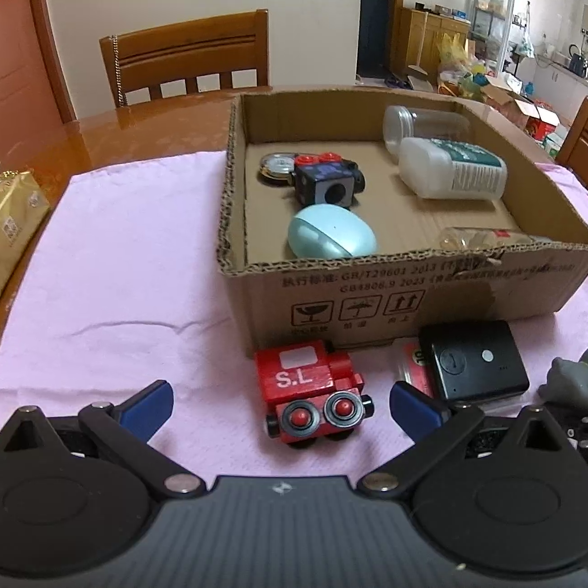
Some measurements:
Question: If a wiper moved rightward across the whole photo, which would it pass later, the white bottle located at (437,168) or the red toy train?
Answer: the white bottle

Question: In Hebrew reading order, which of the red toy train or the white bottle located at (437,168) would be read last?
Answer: the red toy train

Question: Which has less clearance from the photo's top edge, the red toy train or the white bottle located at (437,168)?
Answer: the white bottle

